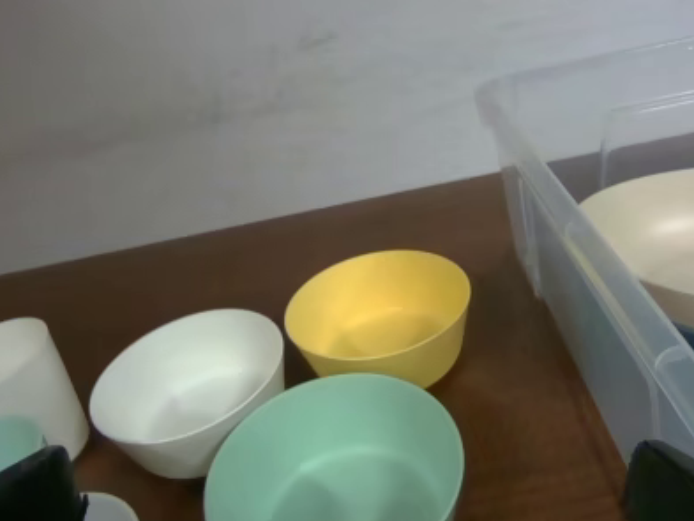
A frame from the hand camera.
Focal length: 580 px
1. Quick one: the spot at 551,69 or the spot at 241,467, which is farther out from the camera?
the spot at 551,69
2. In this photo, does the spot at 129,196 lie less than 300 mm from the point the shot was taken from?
nope
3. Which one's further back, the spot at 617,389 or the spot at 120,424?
the spot at 120,424
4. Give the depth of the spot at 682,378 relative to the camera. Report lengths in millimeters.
approx. 157 mm
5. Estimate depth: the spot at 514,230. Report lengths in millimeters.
approx. 431 mm
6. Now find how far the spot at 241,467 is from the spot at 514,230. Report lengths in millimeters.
approx. 264 mm
